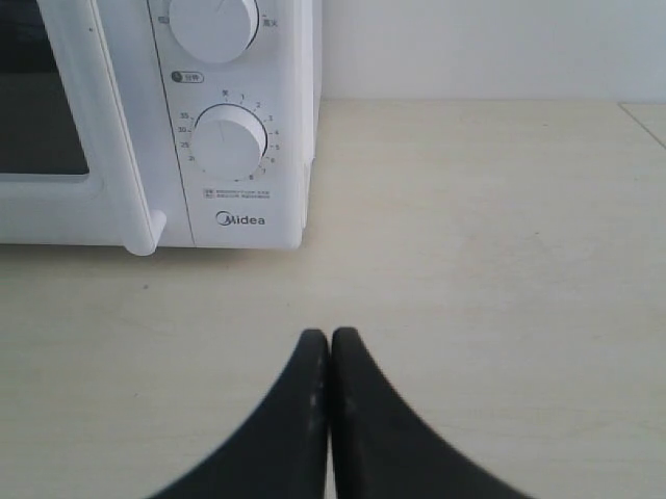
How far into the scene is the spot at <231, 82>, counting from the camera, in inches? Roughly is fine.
Close to 12in.
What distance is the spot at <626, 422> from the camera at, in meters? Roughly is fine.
It's about 0.29m away.
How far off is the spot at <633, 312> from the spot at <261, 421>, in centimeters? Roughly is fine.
Straight line: 36cm.
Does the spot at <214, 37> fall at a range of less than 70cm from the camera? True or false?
true
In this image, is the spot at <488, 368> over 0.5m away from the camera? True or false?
false
